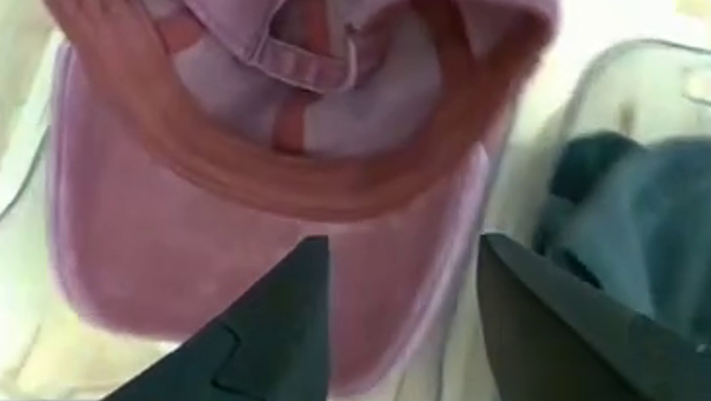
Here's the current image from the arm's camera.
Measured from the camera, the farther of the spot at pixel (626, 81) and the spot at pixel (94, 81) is the spot at pixel (626, 81).
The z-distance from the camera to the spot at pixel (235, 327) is 73 mm.
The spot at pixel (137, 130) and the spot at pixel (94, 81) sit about 26 mm from each other.
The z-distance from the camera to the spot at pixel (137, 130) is 244 mm.
